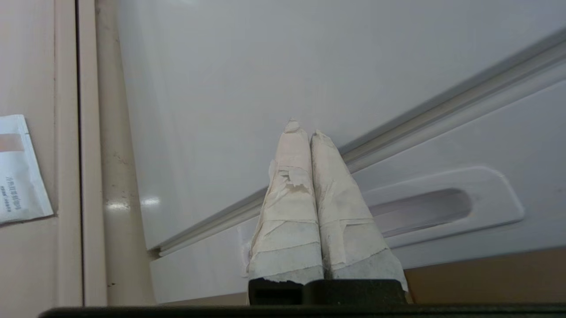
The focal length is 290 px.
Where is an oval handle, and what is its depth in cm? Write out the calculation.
Pixel: (424, 211)
Edge pixels: (418, 195), (426, 228)
Apparent span = sqrt((426 - 418)^2 + (228 - 195)^2) = 34 px
True span ≈ 1.4 cm
Depth = focal length * true span / apparent span = 290 * 1.4 / 34 = 11.9 cm
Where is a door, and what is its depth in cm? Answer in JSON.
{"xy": [487, 145], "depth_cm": 10.6}
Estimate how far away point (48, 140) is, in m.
0.271
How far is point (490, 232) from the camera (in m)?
0.103
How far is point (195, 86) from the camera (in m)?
0.231
